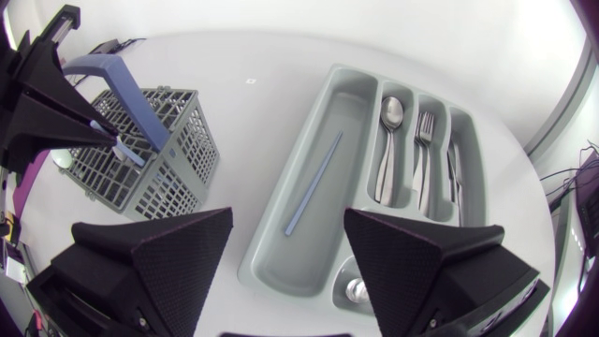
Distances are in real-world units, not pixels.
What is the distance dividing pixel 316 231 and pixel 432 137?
0.258m

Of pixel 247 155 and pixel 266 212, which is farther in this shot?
pixel 247 155

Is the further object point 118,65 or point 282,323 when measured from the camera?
point 282,323

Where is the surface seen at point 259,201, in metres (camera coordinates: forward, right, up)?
(0.263, -0.039, -0.055)

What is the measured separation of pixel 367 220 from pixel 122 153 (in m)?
0.204

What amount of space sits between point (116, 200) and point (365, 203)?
236 millimetres

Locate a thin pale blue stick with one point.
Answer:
[131,153]

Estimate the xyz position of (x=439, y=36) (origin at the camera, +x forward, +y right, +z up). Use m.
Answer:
(0.406, 0.406, 0.331)

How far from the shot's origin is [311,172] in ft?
0.928

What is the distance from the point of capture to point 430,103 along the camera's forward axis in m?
0.307

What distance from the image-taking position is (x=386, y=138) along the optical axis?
312 mm

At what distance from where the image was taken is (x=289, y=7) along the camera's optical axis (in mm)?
494

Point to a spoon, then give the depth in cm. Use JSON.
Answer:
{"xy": [388, 111], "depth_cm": 32.2}

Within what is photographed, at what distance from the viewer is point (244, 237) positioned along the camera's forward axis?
0.236 m

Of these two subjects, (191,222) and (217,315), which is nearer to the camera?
(191,222)

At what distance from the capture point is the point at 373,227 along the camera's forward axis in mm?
77

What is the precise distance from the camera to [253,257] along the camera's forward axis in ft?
0.619

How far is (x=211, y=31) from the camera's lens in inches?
24.17

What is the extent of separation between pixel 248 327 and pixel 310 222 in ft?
0.477
